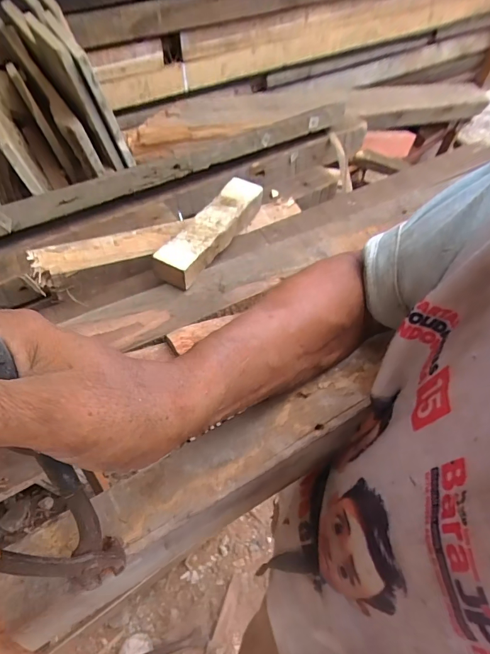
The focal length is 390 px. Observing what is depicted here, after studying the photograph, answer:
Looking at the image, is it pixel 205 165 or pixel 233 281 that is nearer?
pixel 233 281

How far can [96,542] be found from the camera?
0.23 m

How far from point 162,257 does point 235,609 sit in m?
1.04

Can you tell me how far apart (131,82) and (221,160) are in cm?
68.3

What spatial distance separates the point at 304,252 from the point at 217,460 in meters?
0.32

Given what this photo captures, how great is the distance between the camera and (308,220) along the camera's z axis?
581mm

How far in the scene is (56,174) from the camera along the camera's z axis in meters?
0.69

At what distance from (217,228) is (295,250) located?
103 mm

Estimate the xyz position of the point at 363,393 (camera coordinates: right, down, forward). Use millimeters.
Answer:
(102, 61, 345)

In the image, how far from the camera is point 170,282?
482mm

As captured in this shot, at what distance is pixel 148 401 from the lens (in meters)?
0.16

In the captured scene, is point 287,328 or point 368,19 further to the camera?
point 368,19

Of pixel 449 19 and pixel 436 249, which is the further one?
pixel 449 19

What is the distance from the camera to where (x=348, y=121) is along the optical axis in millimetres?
697

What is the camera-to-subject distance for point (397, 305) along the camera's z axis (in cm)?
31.5

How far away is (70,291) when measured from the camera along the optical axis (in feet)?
1.60

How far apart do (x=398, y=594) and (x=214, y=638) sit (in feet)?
3.28

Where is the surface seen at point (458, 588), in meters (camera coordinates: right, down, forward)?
(0.111, 0.137, 0.191)

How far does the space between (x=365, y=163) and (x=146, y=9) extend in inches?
25.22

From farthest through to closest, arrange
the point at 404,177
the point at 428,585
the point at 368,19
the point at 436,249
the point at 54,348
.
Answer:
the point at 368,19
the point at 404,177
the point at 436,249
the point at 428,585
the point at 54,348

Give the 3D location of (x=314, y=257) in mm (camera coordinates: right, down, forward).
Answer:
(85, -80, 524)

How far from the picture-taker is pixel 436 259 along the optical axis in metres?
0.28

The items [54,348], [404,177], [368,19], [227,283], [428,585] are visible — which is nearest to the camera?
[54,348]
